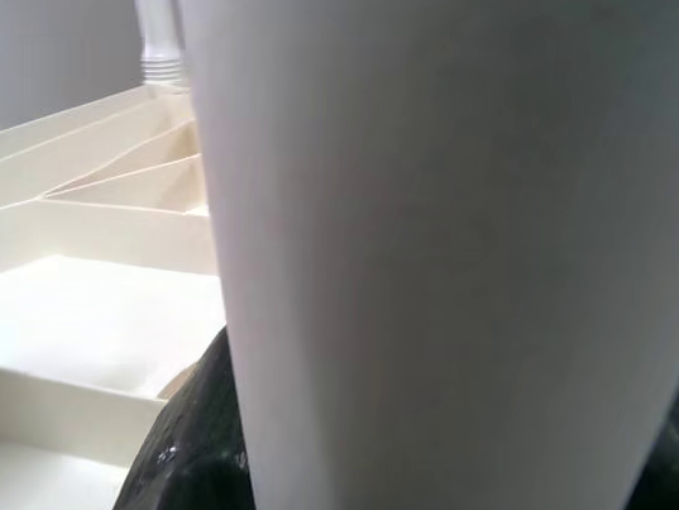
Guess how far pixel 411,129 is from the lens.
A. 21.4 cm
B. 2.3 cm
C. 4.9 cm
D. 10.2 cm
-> C.
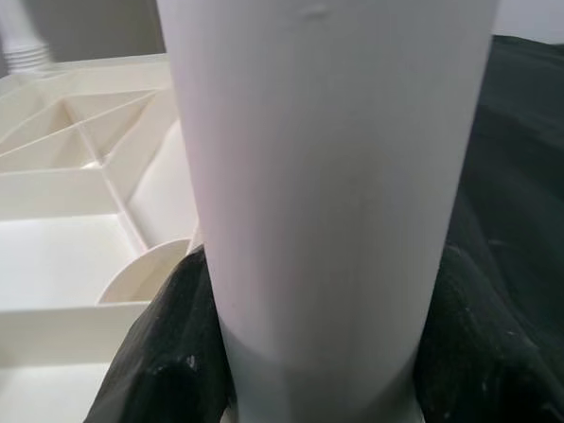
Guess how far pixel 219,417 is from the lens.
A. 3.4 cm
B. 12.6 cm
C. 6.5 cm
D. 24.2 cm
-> C.
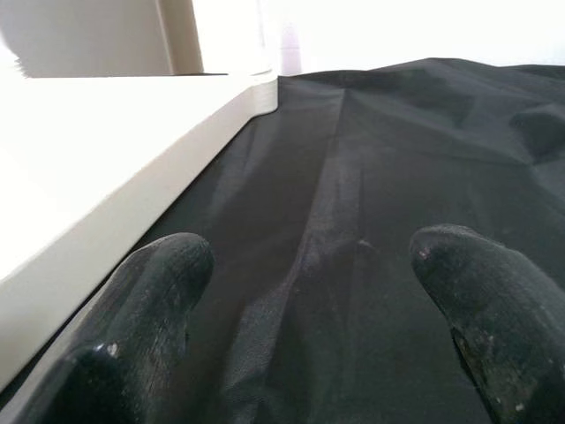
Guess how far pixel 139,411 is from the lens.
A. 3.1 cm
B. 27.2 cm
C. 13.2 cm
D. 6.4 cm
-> D.
